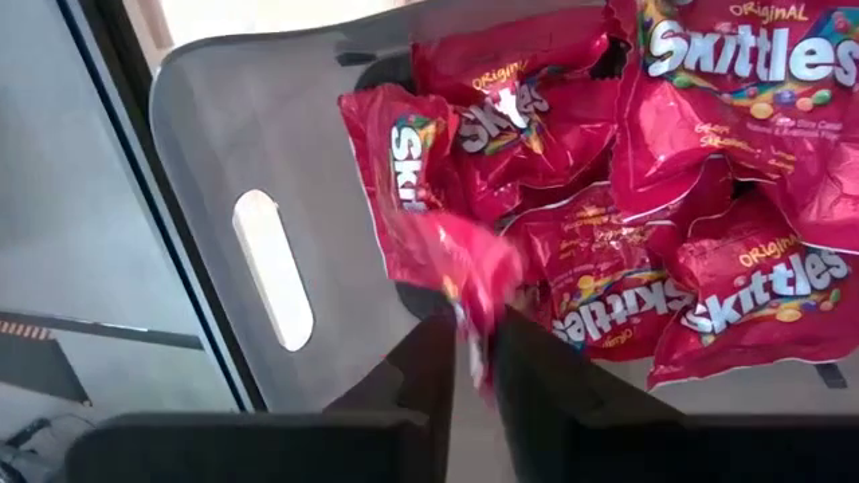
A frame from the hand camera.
Align with the crinkly red packet at [773, 286]: left or right?
=> right
My hand camera: how far up or down to the crinkly red packet at [773, 286] from my aim?
=> 0.1 inches up
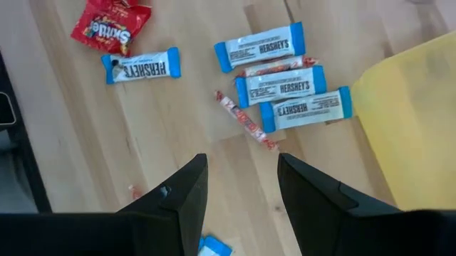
Align with the red packet at [111, 22]: left or right?
=> left
My hand camera: how far up or down to the red packet at [111, 22] from my aim?
=> 2.9 inches up
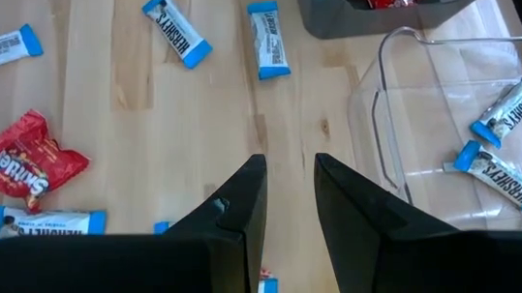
Align with the red packet at [22, 163]: left or right?
=> left
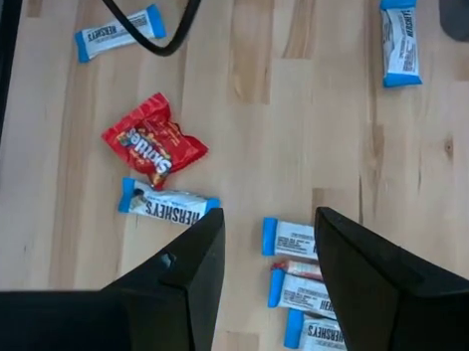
Align with the red packet at [145, 138]: left or right?
=> left
